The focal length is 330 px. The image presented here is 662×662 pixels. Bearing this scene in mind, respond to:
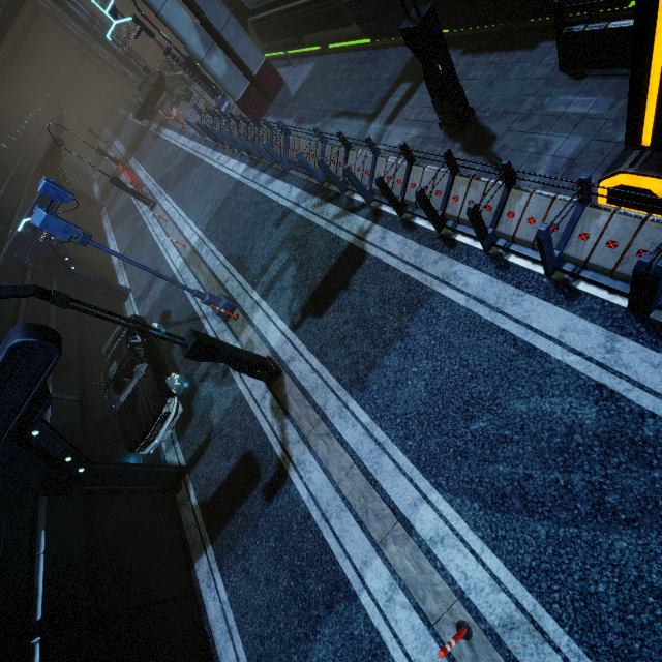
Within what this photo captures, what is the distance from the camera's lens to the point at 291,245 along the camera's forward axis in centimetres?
1026

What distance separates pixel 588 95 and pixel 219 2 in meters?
13.4

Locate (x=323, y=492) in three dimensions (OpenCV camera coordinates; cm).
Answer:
(-16, 324, 662)

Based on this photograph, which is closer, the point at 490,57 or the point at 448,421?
the point at 448,421

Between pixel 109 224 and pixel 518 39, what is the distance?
28.5 metres

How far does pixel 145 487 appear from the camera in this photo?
28.1 ft

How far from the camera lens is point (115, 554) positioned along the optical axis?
727cm

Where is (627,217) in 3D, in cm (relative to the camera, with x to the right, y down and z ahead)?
(402, -154, 449)

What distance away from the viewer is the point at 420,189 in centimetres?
615

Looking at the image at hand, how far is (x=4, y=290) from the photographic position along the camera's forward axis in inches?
192

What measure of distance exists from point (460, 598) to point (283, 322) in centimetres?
681

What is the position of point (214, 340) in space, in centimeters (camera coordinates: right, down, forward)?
(-258, 22, 734)

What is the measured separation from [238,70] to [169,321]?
35.3ft

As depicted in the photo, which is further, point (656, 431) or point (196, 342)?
point (196, 342)

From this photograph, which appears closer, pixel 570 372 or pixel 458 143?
pixel 570 372

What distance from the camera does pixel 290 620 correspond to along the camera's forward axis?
241 inches

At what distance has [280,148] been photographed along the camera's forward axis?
11891mm

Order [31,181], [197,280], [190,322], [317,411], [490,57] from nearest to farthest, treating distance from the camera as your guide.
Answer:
[317,411] → [490,57] → [190,322] → [197,280] → [31,181]

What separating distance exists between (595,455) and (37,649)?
8.86 m

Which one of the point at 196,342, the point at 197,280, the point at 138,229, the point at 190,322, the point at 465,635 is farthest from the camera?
the point at 138,229

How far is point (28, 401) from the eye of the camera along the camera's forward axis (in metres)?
5.95

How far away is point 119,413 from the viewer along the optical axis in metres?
9.78

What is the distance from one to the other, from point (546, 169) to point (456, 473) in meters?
5.75
